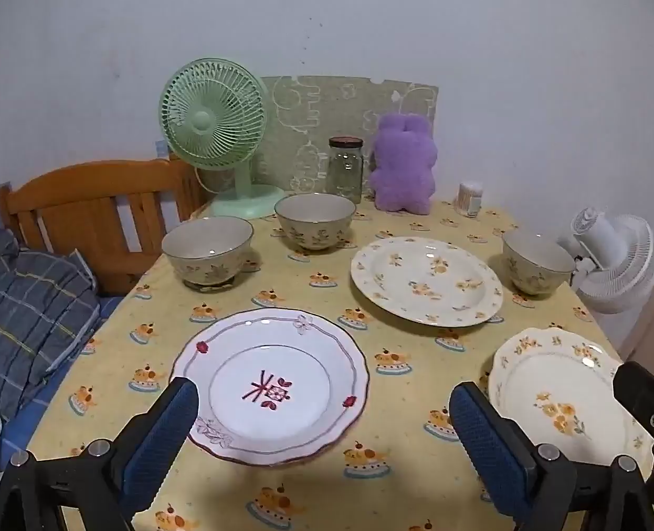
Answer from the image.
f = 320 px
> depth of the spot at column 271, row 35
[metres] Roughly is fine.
0.57 metres
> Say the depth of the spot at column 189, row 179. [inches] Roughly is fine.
29 inches
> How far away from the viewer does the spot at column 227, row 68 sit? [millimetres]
438 millimetres
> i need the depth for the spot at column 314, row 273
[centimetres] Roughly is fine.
46 centimetres
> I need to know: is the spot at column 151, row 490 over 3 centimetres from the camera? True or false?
true
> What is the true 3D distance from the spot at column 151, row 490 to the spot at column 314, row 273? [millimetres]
398 millimetres
